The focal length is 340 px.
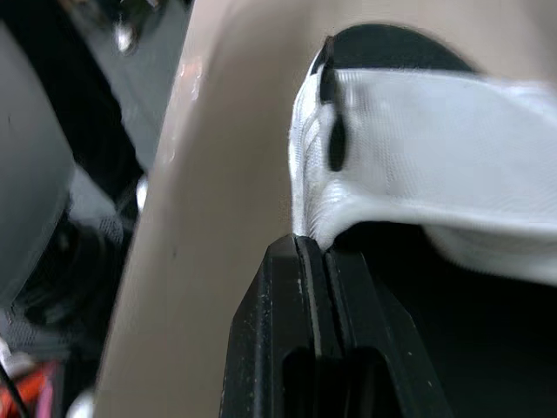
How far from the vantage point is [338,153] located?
88mm

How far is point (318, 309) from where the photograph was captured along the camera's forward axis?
0.204ft

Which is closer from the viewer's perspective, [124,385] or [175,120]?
[124,385]

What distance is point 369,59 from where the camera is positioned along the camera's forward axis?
12.8 cm

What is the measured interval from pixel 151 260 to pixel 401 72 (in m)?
0.156

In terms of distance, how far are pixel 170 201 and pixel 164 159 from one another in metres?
0.042

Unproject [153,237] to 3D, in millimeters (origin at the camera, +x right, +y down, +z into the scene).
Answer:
(-75, 16, 201)

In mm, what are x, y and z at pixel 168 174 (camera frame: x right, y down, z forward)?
(-76, -24, 229)

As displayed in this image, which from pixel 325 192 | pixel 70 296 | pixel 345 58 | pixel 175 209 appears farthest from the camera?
pixel 70 296

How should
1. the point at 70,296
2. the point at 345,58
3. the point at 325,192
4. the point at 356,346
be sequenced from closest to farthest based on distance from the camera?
the point at 356,346 → the point at 325,192 → the point at 345,58 → the point at 70,296

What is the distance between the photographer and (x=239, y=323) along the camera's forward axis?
0.206 feet

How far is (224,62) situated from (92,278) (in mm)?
220

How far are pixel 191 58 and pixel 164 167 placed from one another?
129 millimetres

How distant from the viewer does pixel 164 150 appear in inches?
9.65

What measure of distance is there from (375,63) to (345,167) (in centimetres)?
6.3

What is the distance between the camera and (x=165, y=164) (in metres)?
0.236

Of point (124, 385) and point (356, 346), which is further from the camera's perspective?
point (124, 385)

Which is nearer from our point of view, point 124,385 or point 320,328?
point 320,328

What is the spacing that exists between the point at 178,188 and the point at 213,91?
98mm

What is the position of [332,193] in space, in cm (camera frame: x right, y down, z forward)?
(1.2, -0.4, 7.9)

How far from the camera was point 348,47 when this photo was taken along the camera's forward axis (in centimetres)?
13.3

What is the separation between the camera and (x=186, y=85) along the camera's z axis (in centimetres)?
28.5

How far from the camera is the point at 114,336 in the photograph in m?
0.171
